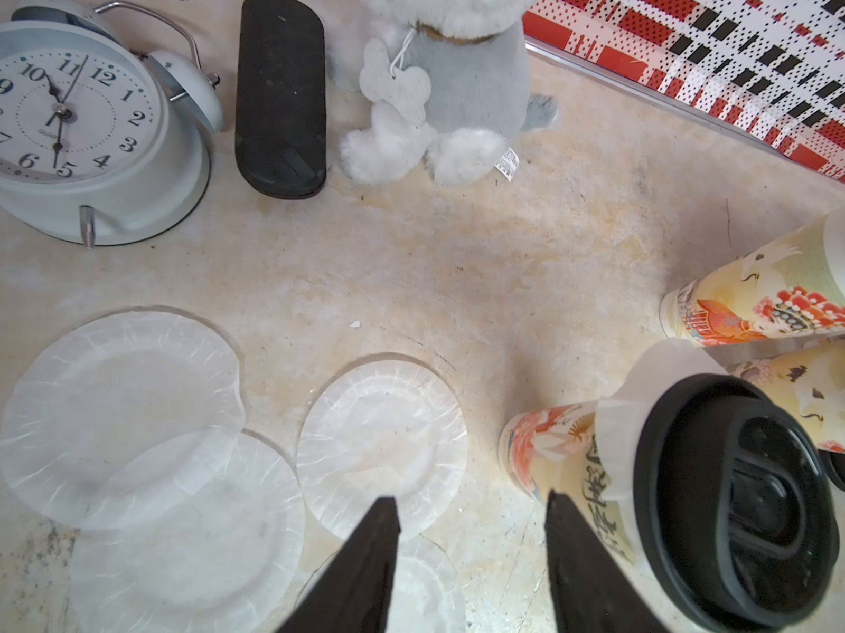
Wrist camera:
Estimate how much forward motion is left before the fingertips come level with the lidded cup @ (560, 454). Measure in centimetres. Roughly is fine.
=> about 8 cm
Question for the scene: gripper goes 40 cm ahead in its facing direction — is the white alarm clock @ (61, 115) still beyond it?
=> no
Find the left/right offset of the lidded cup @ (560, 454) relative to the tips of the gripper. Measure in centimetres. Roughly is fine.
=> 5 cm right
How far left/right must the TCP travel to sit in line with the white alarm clock @ (61, 115), in centimetres? Roughly is fine.
=> 23 cm left
